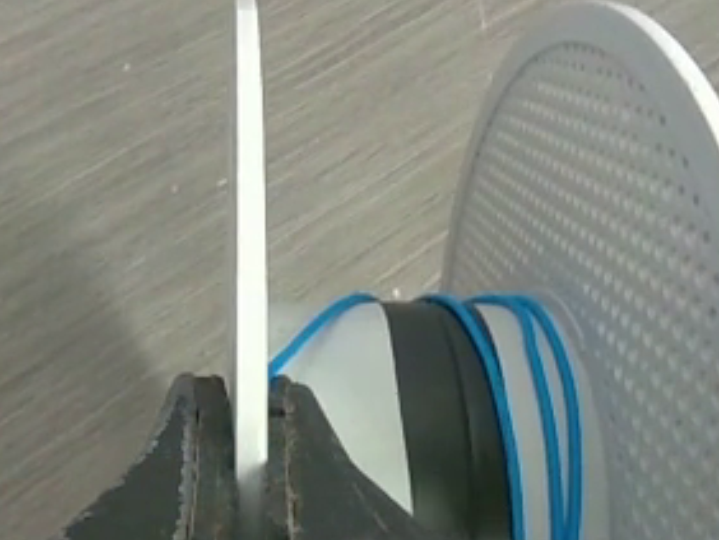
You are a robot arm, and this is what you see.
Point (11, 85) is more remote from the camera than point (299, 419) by 275 millimeters.
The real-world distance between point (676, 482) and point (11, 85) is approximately 332 millimeters.
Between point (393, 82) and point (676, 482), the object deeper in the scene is point (393, 82).
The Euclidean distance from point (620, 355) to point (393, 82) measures 330 millimeters.
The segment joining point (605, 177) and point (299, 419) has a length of 80 millimeters.
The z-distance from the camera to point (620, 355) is 168 millimeters.
